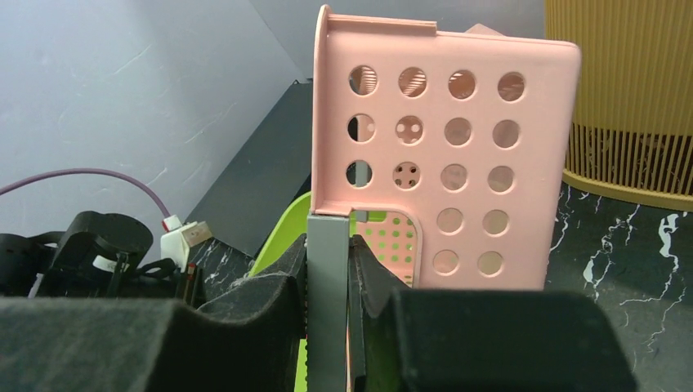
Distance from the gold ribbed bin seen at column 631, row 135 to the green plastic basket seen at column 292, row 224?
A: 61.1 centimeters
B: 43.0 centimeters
B
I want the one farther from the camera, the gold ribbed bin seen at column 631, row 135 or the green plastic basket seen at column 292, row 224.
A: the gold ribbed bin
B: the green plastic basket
B
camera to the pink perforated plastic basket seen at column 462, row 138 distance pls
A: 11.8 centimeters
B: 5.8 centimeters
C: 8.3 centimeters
A
